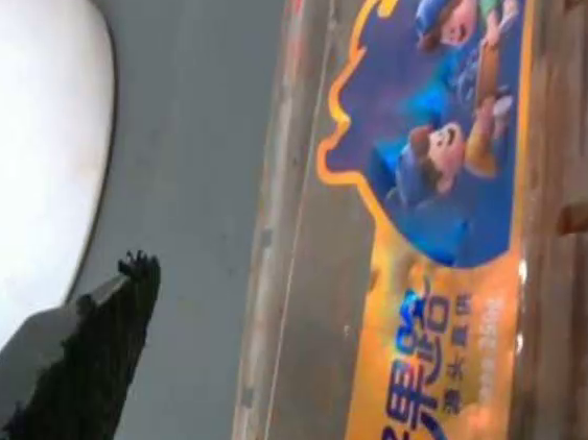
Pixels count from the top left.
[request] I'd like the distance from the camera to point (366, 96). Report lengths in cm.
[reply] Seen from the camera, point (366, 96) lies at a depth of 12.8 cm.
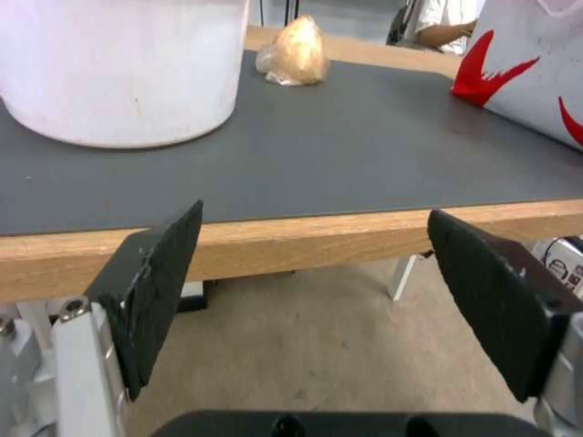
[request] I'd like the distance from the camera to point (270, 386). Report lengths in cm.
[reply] Seen from the camera, point (270, 386) lies at a depth of 94.2 cm.
